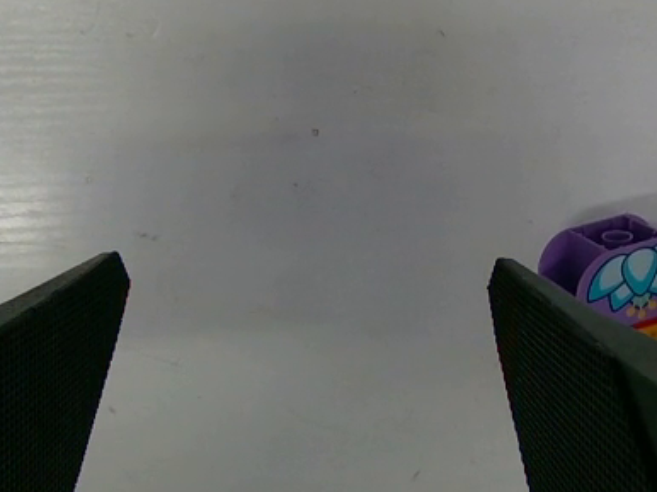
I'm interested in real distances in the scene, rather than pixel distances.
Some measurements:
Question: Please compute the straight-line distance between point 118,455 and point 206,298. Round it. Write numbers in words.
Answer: Eight centimetres.

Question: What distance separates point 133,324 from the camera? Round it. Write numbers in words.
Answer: Twenty-seven centimetres.

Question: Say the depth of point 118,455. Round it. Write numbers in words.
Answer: Twenty-nine centimetres.

